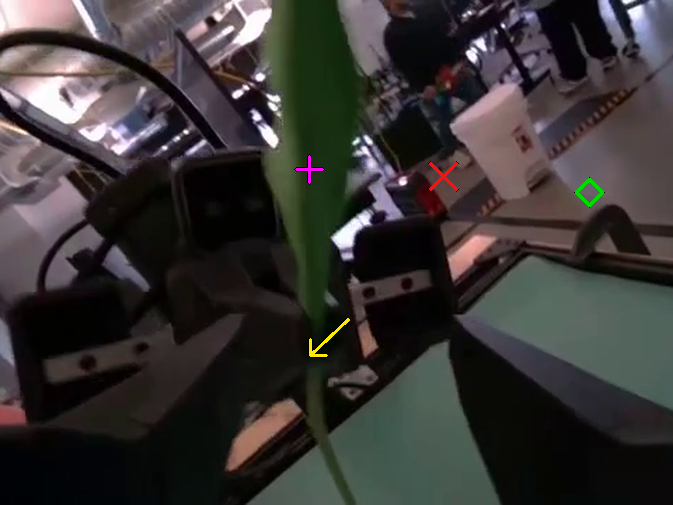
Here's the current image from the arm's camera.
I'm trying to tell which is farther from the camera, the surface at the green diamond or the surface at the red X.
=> The more distant is the surface at the red X.
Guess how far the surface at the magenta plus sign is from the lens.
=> It's roughly 9 centimeters from the lens.
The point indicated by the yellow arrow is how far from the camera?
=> Depth: 11 centimeters.
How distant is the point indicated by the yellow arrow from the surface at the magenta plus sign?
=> About 5 centimeters apart.
